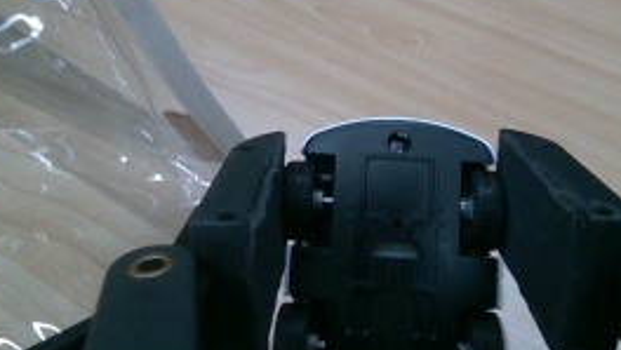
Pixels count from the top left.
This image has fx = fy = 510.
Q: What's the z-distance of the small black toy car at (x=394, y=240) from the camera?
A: 0.093 m.
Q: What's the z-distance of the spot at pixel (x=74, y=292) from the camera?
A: 0.210 m.
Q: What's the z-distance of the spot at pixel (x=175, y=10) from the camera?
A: 0.305 m.
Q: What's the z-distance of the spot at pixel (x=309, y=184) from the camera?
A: 0.096 m.
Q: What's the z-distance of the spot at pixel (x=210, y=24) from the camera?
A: 0.297 m.
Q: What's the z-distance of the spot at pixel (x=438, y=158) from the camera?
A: 0.095 m.
